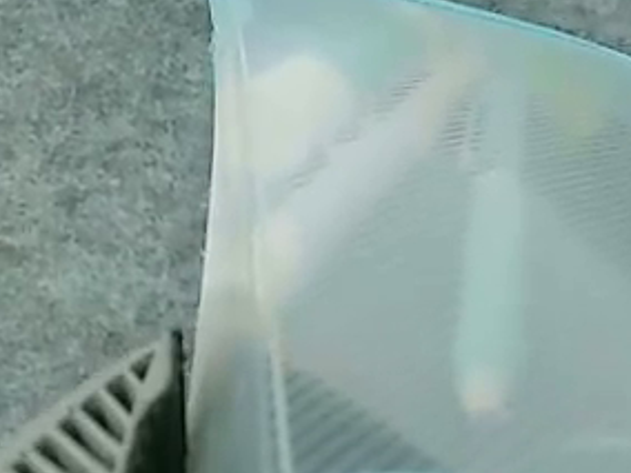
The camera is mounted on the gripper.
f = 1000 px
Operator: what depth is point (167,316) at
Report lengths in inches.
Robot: 9.5 in
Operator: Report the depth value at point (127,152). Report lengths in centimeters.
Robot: 26.6 cm
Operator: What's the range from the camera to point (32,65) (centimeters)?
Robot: 27.9 cm
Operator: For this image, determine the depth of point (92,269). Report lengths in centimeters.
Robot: 24.5 cm
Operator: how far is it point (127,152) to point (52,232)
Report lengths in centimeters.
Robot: 3.2 cm
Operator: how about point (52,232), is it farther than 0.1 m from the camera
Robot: yep
